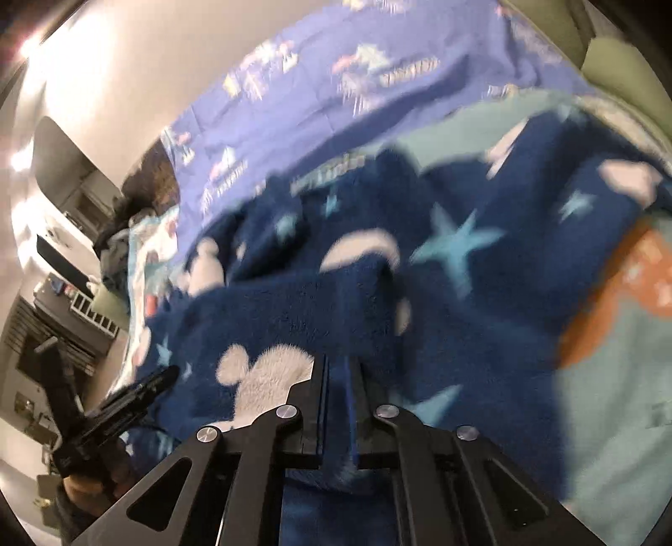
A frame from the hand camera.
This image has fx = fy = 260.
From where the camera stands, is the surface at column 393, row 361 or the surface at column 305, row 149 closer?
The surface at column 393, row 361
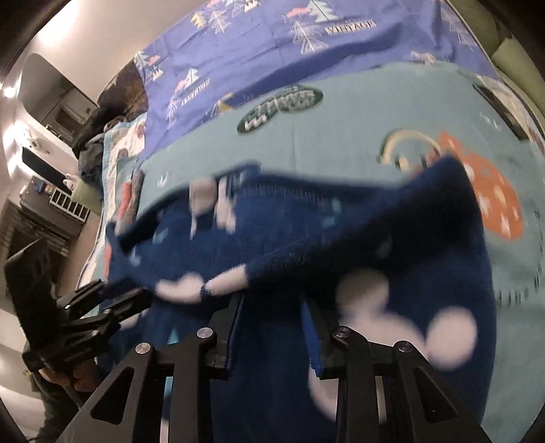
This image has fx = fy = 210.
From where the camera stands, is the surface at column 121, row 104 or the surface at column 232, row 193 closer?
The surface at column 232, row 193
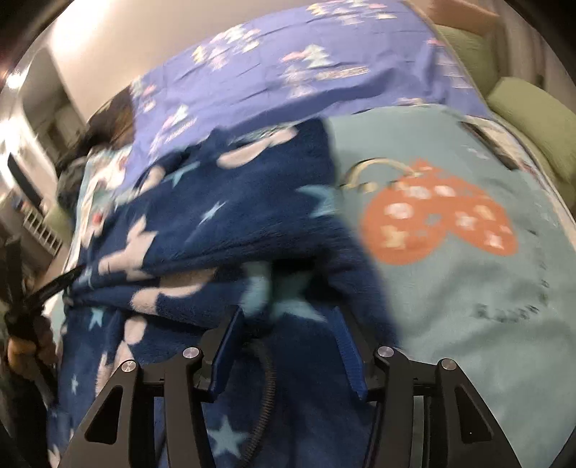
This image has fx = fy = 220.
From where the camera stands, is the surface at column 395, row 337 or the surface at column 274, row 279 closer?
The surface at column 395, row 337
